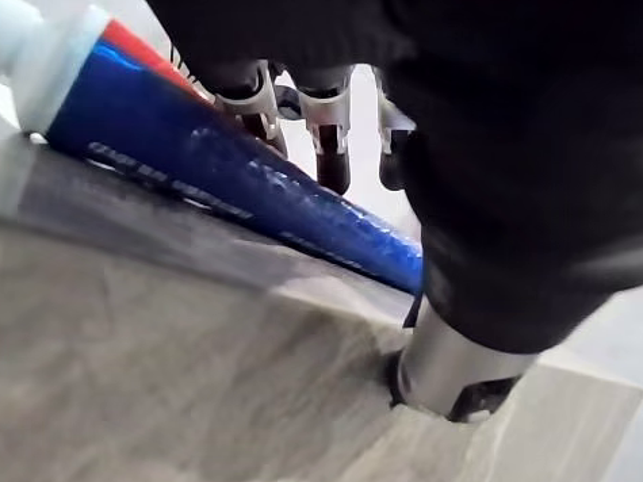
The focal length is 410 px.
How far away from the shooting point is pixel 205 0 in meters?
0.07

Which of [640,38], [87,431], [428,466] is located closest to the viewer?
[640,38]

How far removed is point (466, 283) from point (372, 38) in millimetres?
41

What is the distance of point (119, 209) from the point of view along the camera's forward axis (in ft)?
0.24

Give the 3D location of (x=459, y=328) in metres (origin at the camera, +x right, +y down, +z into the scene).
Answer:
(0.026, 0.016, 0.074)

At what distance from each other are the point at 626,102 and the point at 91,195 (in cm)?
7.9

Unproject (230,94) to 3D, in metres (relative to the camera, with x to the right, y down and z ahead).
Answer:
(-0.024, -0.040, 0.115)

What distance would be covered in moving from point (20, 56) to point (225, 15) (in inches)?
1.97

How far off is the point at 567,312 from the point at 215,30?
7.6 cm

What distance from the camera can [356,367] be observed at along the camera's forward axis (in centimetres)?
9.2

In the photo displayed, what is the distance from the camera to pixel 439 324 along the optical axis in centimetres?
7.7

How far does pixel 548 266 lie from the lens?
0.06 metres

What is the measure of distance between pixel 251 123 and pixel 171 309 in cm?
8.4

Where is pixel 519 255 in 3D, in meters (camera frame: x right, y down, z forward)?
(0.030, 0.002, 0.058)

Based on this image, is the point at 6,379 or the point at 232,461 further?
the point at 232,461

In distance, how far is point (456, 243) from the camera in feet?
0.20

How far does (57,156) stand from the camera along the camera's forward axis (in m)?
0.09

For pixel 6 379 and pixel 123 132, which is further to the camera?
pixel 123 132

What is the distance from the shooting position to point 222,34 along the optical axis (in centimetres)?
7.2

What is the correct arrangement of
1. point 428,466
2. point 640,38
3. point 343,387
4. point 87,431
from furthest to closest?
point 428,466, point 343,387, point 87,431, point 640,38

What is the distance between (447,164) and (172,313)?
4.7 centimetres

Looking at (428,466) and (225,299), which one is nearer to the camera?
(225,299)

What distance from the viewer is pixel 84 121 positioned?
92 mm
